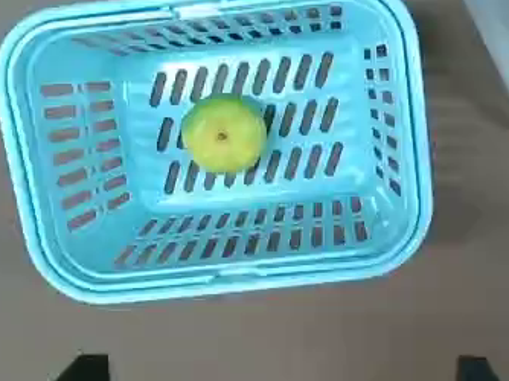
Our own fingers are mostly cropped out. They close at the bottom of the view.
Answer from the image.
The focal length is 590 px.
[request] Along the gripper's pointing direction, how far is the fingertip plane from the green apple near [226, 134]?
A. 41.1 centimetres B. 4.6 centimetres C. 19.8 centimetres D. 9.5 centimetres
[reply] A
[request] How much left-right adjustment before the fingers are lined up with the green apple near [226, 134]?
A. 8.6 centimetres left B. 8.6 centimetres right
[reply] A
